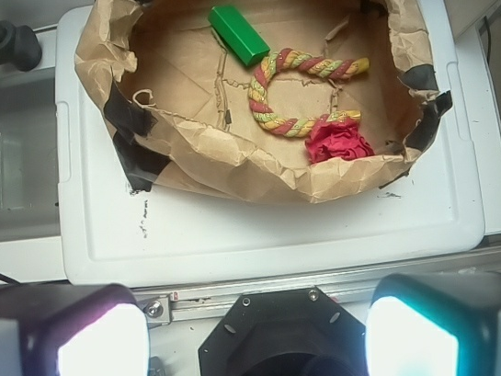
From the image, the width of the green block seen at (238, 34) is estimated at 3 centimetres.
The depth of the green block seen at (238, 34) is 28 centimetres.
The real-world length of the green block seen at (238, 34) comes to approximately 7 centimetres.
